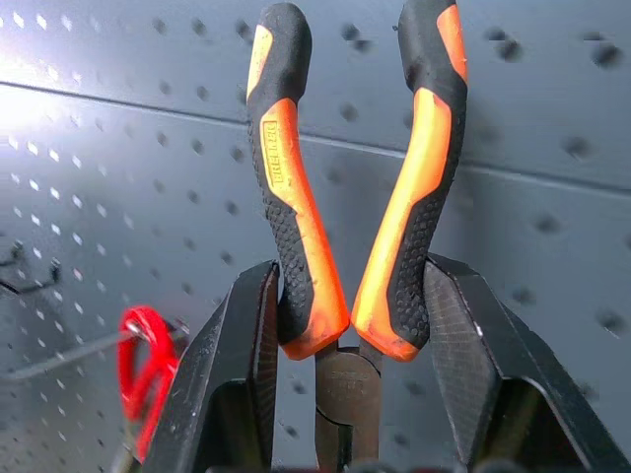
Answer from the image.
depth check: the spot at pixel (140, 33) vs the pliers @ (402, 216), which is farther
the spot at pixel (140, 33)

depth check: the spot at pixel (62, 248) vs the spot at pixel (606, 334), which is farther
the spot at pixel (62, 248)

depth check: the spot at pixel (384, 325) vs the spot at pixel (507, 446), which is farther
the spot at pixel (384, 325)

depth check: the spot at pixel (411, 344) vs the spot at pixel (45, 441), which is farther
the spot at pixel (45, 441)

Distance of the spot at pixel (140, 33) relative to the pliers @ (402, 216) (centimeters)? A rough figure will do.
approx. 16 centimetres

